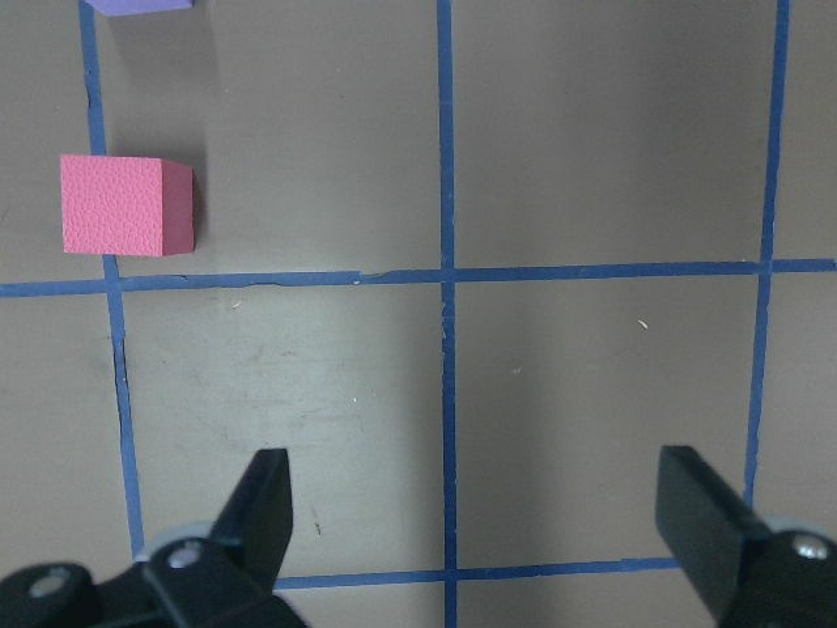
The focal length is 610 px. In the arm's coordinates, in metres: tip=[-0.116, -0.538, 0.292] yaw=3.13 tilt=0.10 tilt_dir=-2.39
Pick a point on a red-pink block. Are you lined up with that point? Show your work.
Red-pink block: at (126, 206)
Going straight down, the gripper lands at: (423, 311)
Error right in the image ≈ -0.183 m
Error up in the image ≈ 0.077 m
Image right, in the arm's axes = (cos(yaw), sin(yaw)) = (cos(3.13), sin(3.13)) = (-1.000, 0.012)
Image up, in the arm's axes = (-sin(yaw), cos(yaw)) = (-0.012, -1.000)
Move = error right × image right + error up × image up = -0.183 × (-1.000, 0.012) + 0.077 × (-0.012, -1.000) = (0.182, -0.079) m
Goal = tip + move = (-0.116, -0.538) + (0.182, -0.079) = (0.066, -0.617) m
Length of the move = √(0.182² + (-0.079)²) = 0.198 m
Lined up (within 0.02 m)? 0.198 ≥ 0.02, so no
